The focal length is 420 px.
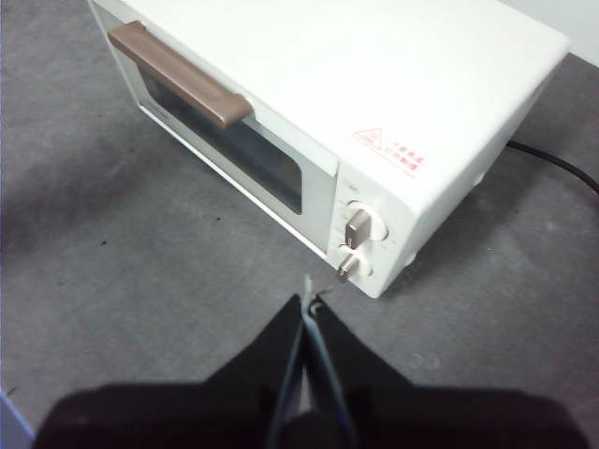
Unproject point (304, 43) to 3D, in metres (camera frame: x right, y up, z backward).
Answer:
(-0.002, 0.131, -0.309)

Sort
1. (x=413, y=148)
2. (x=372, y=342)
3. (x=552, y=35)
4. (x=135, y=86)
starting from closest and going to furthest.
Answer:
(x=413, y=148), (x=552, y=35), (x=372, y=342), (x=135, y=86)

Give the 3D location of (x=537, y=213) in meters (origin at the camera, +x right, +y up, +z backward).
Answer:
(0.263, 0.011, -0.483)

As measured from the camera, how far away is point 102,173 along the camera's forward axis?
0.492 metres

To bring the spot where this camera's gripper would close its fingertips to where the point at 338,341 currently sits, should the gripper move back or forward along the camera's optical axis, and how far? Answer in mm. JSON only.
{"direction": "back", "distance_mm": 37}

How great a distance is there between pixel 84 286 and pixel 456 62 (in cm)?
39.8

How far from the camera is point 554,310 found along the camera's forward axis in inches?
16.98

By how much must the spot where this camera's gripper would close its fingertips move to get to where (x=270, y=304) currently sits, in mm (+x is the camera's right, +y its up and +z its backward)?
(-36, -57, -294)

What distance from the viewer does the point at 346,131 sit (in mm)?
273

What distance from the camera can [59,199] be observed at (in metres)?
0.475

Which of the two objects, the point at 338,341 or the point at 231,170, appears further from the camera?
the point at 231,170

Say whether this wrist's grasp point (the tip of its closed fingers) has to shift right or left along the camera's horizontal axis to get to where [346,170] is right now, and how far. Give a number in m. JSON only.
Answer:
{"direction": "right", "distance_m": 0.026}

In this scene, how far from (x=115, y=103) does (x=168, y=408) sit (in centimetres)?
56.5

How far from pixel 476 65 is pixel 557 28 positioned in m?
0.409

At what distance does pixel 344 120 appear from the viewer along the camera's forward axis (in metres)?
0.277

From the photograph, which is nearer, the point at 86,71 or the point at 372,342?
the point at 372,342

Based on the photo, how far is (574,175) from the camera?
1.670 ft

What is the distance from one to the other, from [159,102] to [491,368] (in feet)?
1.404

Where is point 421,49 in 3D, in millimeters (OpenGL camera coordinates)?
(84, 127, -309)

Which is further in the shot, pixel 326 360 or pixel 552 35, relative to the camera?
pixel 552 35

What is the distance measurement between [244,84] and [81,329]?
29.1 centimetres

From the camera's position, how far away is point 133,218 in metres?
0.467

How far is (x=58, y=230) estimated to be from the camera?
1.502ft

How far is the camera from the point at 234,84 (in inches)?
11.74

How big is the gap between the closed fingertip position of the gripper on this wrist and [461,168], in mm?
175

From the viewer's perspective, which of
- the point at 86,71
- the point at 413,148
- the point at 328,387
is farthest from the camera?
the point at 86,71

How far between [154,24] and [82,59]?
0.326 m
